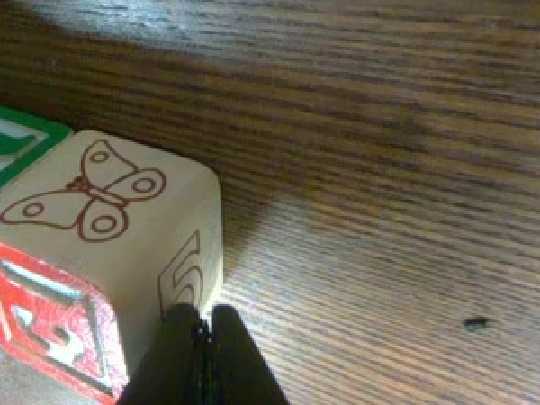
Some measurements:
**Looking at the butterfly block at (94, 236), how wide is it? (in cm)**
~3.3 cm

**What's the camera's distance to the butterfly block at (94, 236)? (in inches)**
~3.4 in

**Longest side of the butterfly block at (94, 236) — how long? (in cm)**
~4.6 cm

